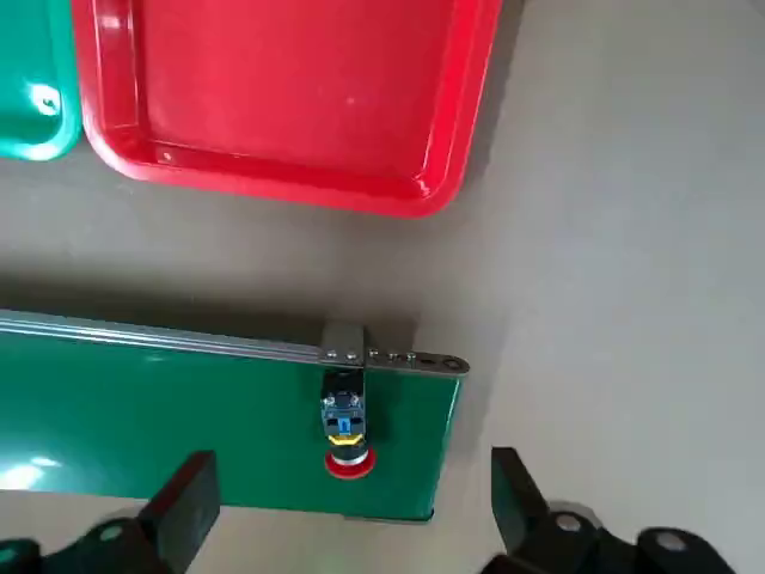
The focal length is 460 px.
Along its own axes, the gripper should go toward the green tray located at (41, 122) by 0.24 m to the left and 0.15 m up.
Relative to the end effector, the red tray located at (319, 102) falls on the left.
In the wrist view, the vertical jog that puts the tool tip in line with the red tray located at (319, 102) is 0.17 m up.
